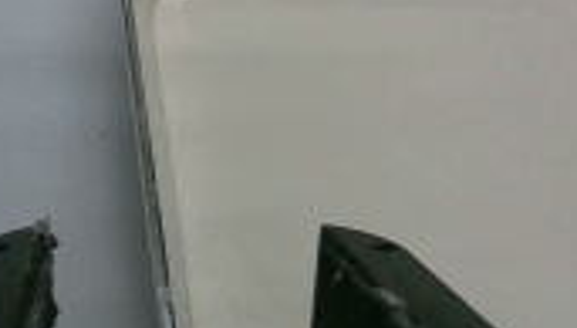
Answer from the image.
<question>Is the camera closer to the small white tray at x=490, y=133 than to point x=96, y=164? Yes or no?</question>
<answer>No</answer>
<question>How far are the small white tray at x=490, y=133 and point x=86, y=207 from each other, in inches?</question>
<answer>Around 4.0in, point to point.</answer>
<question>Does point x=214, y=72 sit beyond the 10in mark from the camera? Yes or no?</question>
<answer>No</answer>
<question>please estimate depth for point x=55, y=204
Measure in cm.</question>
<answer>About 15.1cm from the camera.</answer>
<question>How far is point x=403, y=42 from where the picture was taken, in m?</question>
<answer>Roughly 0.204m from the viewpoint.</answer>
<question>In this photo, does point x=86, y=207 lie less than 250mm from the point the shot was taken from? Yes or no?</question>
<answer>Yes</answer>
